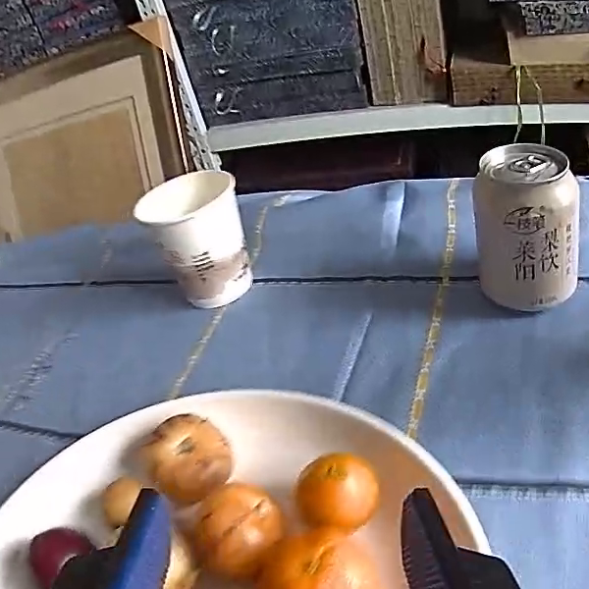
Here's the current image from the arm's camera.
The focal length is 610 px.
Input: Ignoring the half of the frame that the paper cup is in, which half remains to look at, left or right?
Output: Right
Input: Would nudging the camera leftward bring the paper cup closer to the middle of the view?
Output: Yes
